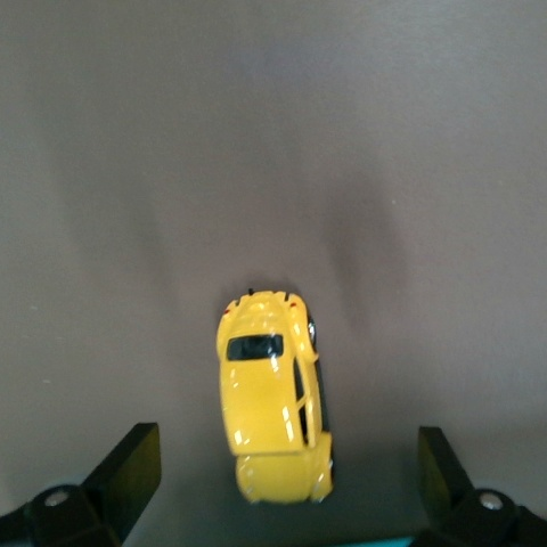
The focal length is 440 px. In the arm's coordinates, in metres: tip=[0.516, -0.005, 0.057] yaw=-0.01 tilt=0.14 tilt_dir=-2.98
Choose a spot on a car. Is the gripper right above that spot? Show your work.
Car: at (275, 421)
Where the gripper would land: (306, 400)
Gap right in the image ≈ -0.013 m
Gap up in the image ≈ -0.007 m
Image right, in the arm's axes = (cos(yaw), sin(yaw)) = (cos(-0.01), sin(-0.01)) = (1.000, -0.010)
Image up, in the arm's axes = (-sin(yaw), cos(yaw)) = (0.010, 1.000)
Move = gap right × image right + gap up × image up = -0.013 × (1.000, -0.010) + (-0.007) × (0.010, 1.000) = (-0.013, -0.007) m
New position = tip + move = (0.516, -0.005) + (-0.013, -0.007) = (0.503, -0.012) m
Distance to move = √((-0.013)² + (-0.007)²) = 0.015 m
Lined up (within 0.02 m)? 0.015 < 0.02, so yes
